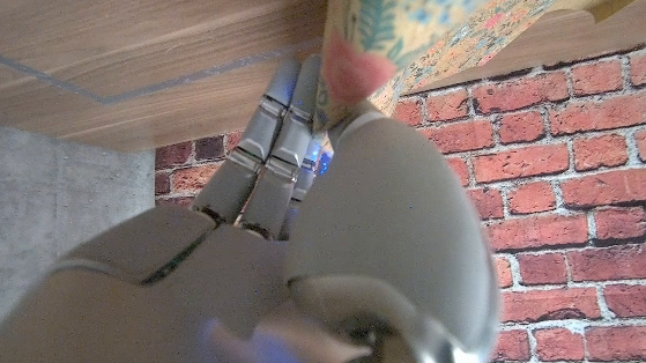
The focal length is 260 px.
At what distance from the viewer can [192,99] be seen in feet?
1.532

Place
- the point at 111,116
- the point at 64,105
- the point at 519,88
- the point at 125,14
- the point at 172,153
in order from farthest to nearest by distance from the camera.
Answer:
1. the point at 172,153
2. the point at 519,88
3. the point at 111,116
4. the point at 64,105
5. the point at 125,14

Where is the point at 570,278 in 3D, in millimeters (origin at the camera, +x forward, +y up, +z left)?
(517, -176, -488)

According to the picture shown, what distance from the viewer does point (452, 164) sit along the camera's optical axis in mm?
562

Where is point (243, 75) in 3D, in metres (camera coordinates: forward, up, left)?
(0.412, 0.158, 0.129)

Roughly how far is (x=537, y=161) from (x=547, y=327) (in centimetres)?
30.7

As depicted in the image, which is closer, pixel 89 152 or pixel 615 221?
pixel 615 221

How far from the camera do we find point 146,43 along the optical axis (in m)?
0.315

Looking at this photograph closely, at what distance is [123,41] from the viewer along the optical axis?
0.305m

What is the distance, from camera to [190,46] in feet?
1.089

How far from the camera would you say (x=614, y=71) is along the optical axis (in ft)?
1.726

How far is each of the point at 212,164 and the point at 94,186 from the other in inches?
10.83

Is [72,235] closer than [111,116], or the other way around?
[111,116]

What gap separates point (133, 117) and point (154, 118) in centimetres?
3.5

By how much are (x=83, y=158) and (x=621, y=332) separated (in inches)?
46.20

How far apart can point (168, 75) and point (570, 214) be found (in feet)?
2.520

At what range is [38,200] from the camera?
50.2 centimetres

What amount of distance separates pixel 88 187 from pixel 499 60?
0.925m

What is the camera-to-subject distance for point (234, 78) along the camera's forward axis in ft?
1.361

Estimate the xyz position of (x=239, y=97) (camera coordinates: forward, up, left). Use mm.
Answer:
(484, 147, 158)

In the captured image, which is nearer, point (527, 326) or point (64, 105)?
point (64, 105)

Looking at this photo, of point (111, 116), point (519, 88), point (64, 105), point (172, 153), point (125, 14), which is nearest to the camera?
point (125, 14)

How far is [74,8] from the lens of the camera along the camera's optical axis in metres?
0.255
